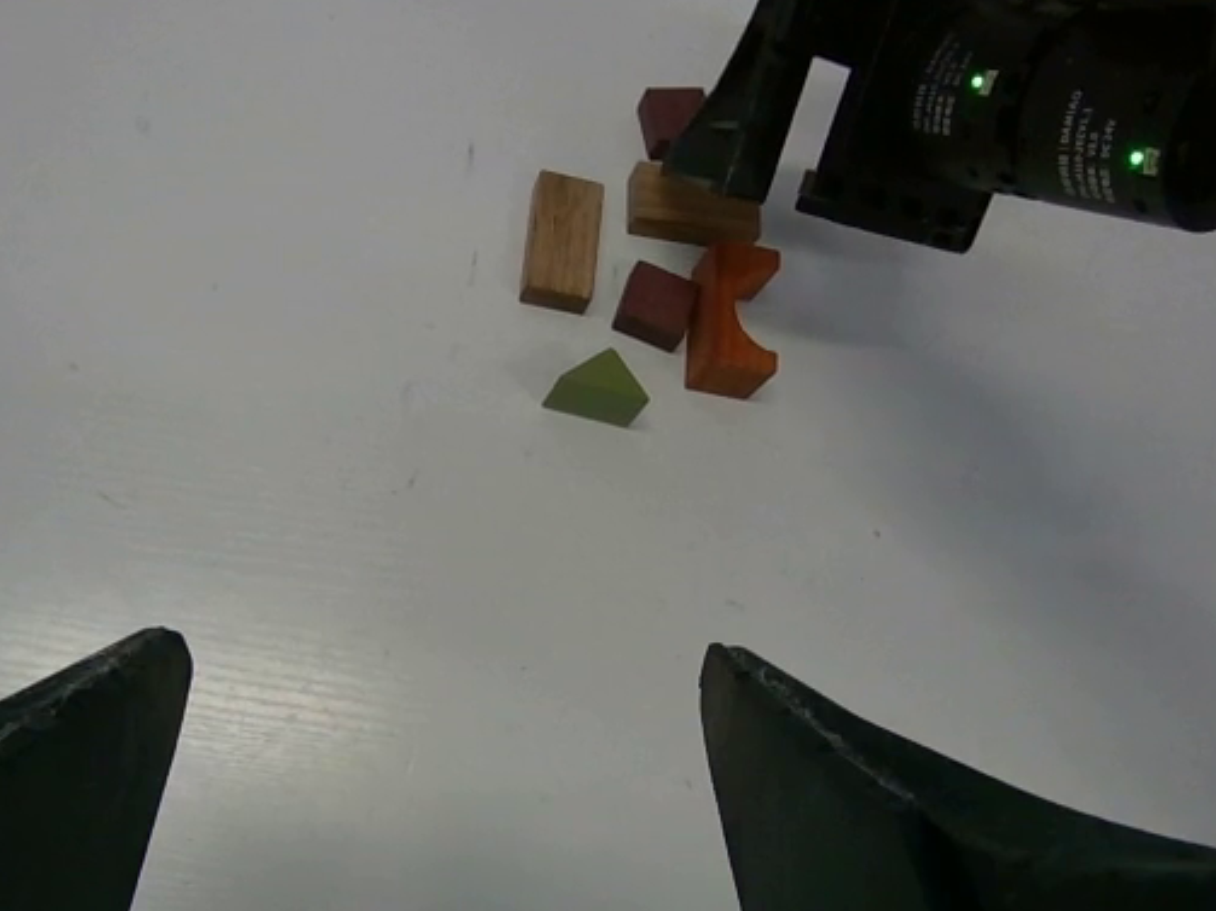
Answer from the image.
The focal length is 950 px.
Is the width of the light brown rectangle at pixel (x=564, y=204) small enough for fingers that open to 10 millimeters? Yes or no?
No.

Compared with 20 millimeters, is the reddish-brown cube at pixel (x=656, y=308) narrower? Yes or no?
No.

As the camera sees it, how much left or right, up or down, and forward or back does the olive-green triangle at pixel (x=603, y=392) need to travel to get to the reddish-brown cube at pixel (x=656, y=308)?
Right by 26 millimeters / up by 41 millimeters / forward by 27 millimeters.

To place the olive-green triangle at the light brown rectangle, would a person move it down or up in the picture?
Up.

